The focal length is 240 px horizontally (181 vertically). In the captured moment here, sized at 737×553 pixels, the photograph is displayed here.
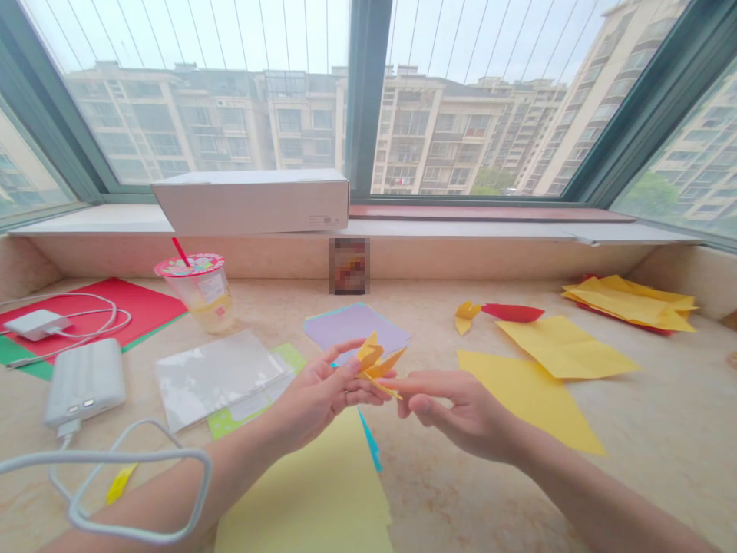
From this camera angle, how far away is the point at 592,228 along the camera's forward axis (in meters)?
0.68

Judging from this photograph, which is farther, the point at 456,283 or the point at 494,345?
the point at 456,283

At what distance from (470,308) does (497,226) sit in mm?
320

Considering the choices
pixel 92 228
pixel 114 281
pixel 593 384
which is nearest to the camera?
pixel 593 384

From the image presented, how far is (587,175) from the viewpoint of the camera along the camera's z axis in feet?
2.76

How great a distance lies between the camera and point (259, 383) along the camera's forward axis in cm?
33.0

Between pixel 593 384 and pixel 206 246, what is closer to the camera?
pixel 593 384

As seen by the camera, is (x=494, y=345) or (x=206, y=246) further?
(x=206, y=246)

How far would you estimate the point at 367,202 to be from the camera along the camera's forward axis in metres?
0.76

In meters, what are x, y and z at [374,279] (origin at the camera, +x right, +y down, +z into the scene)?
(0.012, 0.010, 0.658)

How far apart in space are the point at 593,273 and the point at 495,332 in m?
0.44

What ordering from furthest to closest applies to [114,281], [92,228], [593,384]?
[114,281]
[92,228]
[593,384]

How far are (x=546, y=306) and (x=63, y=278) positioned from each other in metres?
1.17

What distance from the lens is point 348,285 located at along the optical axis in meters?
0.55

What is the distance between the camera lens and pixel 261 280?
0.61 metres

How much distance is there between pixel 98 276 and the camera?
53.9 centimetres

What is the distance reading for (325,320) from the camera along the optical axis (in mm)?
481

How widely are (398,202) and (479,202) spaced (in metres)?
0.25

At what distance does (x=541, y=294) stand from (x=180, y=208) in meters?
0.88

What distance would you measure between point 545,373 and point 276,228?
587 millimetres

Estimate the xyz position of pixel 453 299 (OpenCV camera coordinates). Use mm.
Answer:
(197, 70, 600)

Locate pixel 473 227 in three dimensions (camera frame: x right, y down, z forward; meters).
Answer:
(0.259, -0.164, 0.636)

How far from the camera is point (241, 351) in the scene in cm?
37.8
